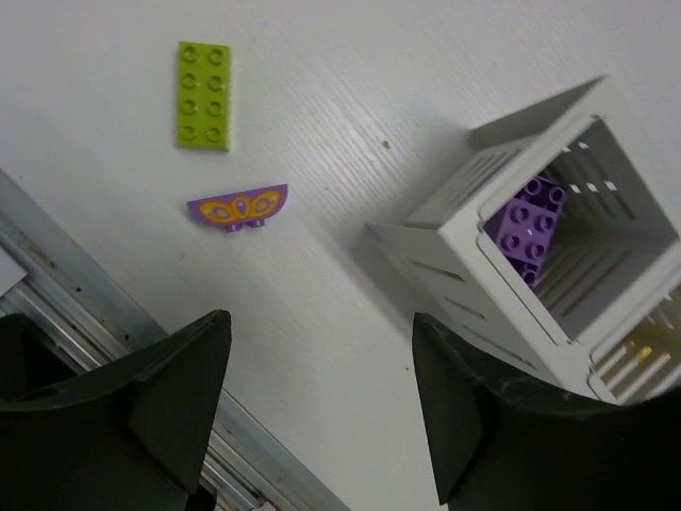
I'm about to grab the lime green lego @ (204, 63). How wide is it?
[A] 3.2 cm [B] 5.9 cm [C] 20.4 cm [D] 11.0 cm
[A]
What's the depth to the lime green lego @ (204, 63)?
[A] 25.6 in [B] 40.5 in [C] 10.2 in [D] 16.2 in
[C]
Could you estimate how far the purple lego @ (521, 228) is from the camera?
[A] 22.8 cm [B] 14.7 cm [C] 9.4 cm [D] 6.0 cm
[A]
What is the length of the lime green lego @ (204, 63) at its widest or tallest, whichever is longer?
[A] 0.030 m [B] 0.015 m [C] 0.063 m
[C]
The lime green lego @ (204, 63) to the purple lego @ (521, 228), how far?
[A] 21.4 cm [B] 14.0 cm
[A]
